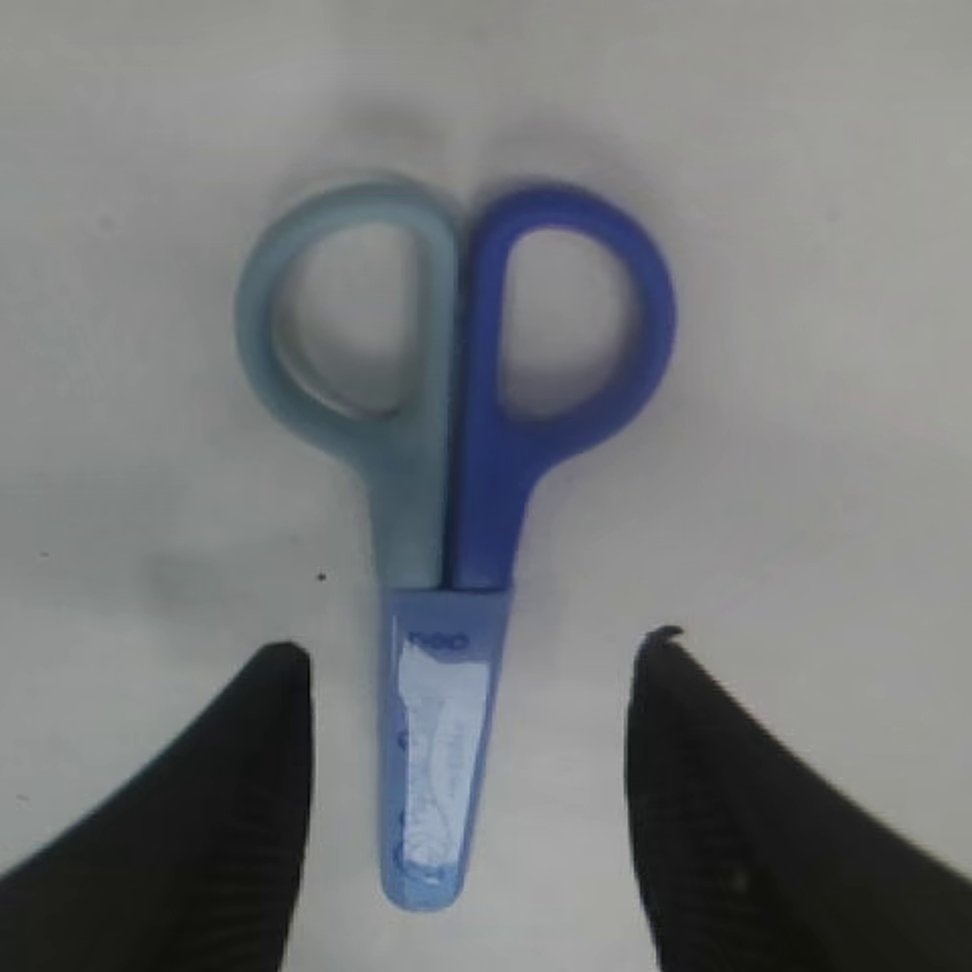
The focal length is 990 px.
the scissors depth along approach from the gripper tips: 19mm
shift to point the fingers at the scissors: left 3mm / up 25mm
